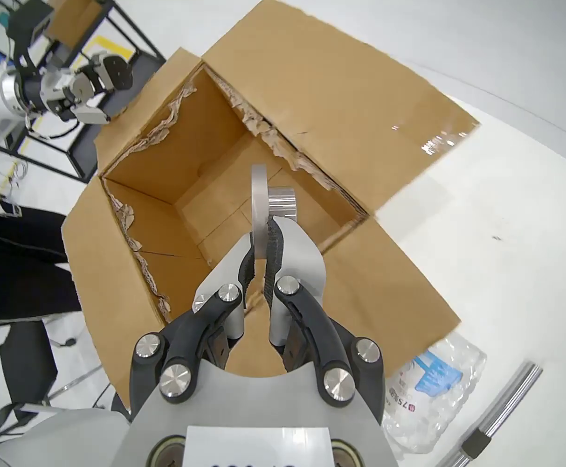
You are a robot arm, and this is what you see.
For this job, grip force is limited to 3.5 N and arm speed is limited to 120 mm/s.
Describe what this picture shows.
A gripper holds a round metal part above an open container, with crumpled clear plastic and a metal rod lying on the white surface to the right.
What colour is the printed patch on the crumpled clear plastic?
Blue
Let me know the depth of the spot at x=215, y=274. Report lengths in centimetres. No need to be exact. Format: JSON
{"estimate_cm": 9}
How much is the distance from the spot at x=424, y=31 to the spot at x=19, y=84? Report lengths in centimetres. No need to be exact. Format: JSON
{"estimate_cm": 153}
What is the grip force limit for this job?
3.5 N
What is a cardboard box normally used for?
Storing or shipping things
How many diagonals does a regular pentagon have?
A regular pentagon has five diagonals.
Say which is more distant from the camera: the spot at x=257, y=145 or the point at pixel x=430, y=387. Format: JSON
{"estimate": "spot at x=257, y=145"}
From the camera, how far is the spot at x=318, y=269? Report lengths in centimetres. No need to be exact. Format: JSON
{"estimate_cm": 9}
